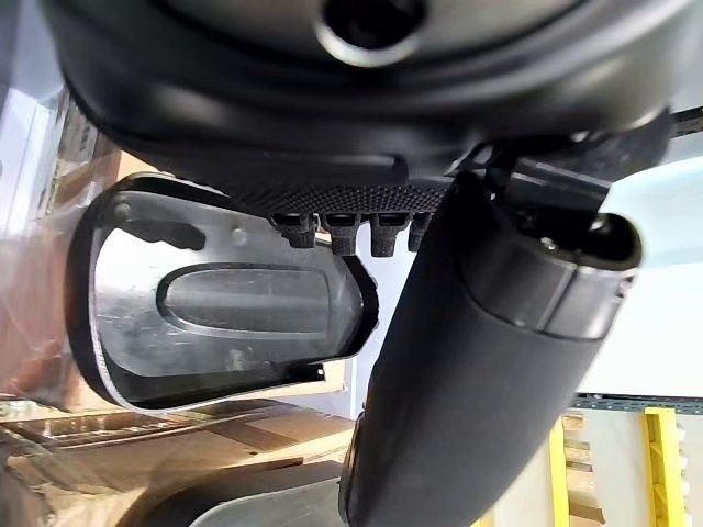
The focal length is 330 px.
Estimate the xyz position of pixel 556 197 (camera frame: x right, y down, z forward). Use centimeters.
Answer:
(3.2, -1.4, 5.7)

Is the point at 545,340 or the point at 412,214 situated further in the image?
the point at 412,214

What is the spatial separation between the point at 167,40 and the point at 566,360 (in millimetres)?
81

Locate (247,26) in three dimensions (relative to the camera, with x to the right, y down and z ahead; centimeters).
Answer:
(-1.6, -3.3, 4.4)

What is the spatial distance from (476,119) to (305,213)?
2.33 inches

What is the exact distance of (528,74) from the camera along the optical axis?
0.045 metres

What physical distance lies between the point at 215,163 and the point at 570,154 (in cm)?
6.0

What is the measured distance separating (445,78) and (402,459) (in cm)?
7.5

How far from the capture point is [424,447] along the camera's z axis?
0.073m

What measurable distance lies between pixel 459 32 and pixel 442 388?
0.195 feet

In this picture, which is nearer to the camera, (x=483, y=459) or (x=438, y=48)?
(x=438, y=48)

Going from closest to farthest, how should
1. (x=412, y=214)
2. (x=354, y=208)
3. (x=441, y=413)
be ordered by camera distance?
(x=441, y=413), (x=354, y=208), (x=412, y=214)

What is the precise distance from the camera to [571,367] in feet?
0.202

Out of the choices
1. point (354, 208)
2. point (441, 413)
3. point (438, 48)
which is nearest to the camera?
point (438, 48)

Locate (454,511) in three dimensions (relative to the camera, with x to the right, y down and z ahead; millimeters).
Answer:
(20, 56, 80)

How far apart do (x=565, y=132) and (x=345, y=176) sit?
37 millimetres

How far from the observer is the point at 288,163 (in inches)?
2.40

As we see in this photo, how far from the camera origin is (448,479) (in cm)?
7.5

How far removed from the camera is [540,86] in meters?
0.046

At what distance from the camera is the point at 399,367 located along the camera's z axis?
0.073 m

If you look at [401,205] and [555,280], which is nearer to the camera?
[555,280]

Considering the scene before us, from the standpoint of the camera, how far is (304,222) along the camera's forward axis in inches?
4.92

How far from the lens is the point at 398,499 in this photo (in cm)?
8.0
